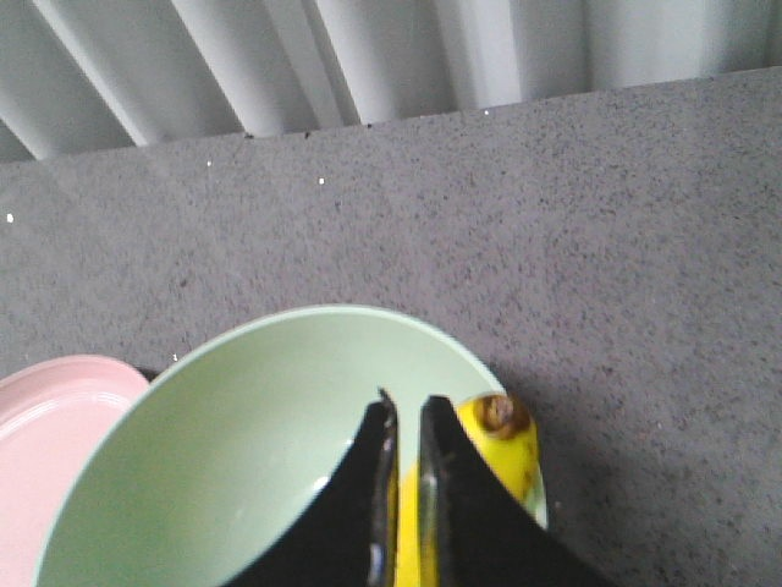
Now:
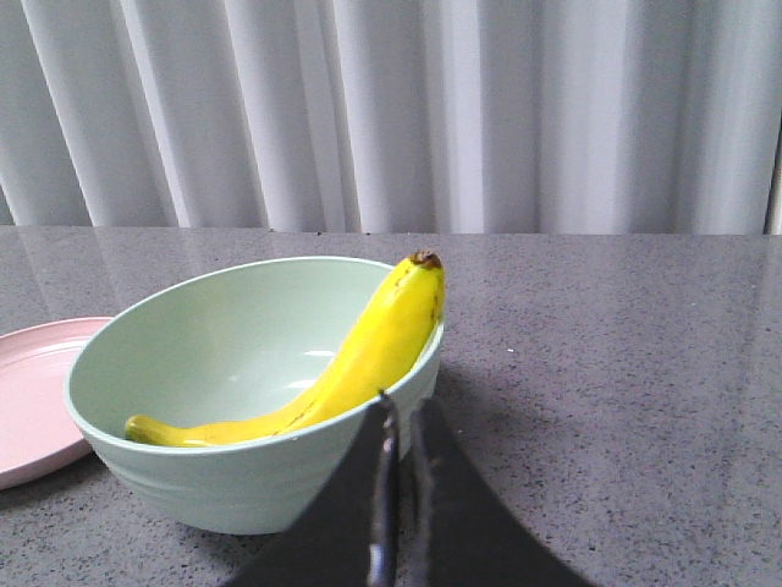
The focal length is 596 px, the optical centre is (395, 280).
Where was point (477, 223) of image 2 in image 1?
[511, 87]
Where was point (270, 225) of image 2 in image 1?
[244, 128]
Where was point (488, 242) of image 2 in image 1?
[531, 120]
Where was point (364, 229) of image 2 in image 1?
[364, 118]
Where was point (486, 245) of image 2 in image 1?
[530, 125]
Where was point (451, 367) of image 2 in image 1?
[524, 378]
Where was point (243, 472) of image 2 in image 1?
out of view
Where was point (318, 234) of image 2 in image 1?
[306, 135]
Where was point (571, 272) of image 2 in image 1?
[656, 165]
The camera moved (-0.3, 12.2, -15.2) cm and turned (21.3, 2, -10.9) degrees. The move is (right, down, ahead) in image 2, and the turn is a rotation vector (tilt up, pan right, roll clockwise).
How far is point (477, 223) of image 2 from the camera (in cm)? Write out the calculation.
Match in image 1: (511, 87)
Lens distortion: small
Corrected for the turn = (511, 87) rotated by (-21.3, -2, 10.9) degrees = (497, 336)
Parallax in y = 336 − 223 = 113 px
Pixels from centre = 336 − 280 = 56 px
Depth = (focal length × move down − pixels from centre × move ahead) ÷ parallax = (596 × 12.2 − 56 × (-15.2)) ÷ 113 = (7271.2 − (-851.2)) ÷ 113 = 8122.4 ÷ 113 = 71.9 cm
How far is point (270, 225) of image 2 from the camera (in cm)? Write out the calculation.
Match in image 1: (244, 128)
Lens distortion: small
Corrected for the turn = (244, 128) rotated by (-21.3, -2, 10.9) degrees = (237, 324)
Parallax in y = 324 − 225 = 99 px
Pixels from centre = 324 − 280 = 44 px
Depth = (focal length × move down − pixels from centre × move ahead) ÷ parallax = (596 × 12.2 − 44 × (-15.2)) ÷ 99 = (7271.2 − (-668.8)) ÷ 99 = 7940 ÷ 99 = 80.2 cm
